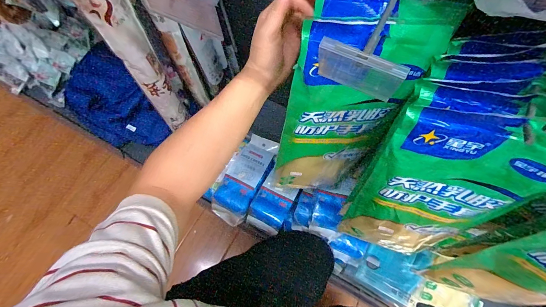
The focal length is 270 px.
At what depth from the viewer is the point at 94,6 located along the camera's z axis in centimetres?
40.3

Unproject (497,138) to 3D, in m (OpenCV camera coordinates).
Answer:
(0.197, -0.013, 0.233)

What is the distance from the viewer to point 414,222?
364mm

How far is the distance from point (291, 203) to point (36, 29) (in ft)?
3.412

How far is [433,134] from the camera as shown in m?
0.248

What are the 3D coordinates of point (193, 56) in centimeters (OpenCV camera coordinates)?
(-18.4, -22.5, 61.6)

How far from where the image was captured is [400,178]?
303mm

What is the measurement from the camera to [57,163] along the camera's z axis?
1.001 m

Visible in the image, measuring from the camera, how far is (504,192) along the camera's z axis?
26.6 cm

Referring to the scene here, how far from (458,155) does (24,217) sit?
127.5 centimetres

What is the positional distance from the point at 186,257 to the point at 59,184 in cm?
56.2

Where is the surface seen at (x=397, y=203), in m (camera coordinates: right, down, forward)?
(0.158, 0.063, 0.339)

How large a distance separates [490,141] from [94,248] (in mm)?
364

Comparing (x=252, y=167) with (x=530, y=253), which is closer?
(x=530, y=253)

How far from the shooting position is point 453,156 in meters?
0.260

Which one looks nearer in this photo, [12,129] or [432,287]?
[432,287]

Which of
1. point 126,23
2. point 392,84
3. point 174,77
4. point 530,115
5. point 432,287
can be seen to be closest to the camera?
point 530,115

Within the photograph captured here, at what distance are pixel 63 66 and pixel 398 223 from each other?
3.656 ft

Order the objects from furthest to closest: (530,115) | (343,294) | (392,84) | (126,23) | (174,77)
(343,294) → (174,77) → (126,23) → (392,84) → (530,115)

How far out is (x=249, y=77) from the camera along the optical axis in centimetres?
33.3

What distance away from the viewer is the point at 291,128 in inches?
14.22

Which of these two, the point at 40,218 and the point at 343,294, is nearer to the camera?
the point at 343,294

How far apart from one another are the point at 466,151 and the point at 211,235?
0.810 m
